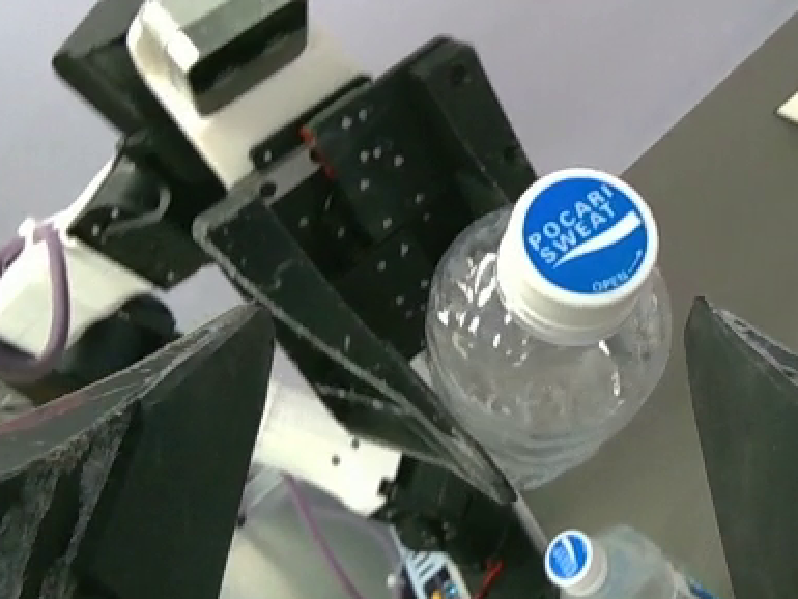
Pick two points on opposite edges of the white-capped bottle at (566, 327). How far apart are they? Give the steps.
Real size ≈ 6.2 cm
Edges: (477, 223), (636, 409)
Size in pixels = √((636 − 477)² + (409 − 223)²) = 245 px
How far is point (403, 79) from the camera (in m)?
0.272
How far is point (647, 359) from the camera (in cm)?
20.1
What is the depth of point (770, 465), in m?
0.107
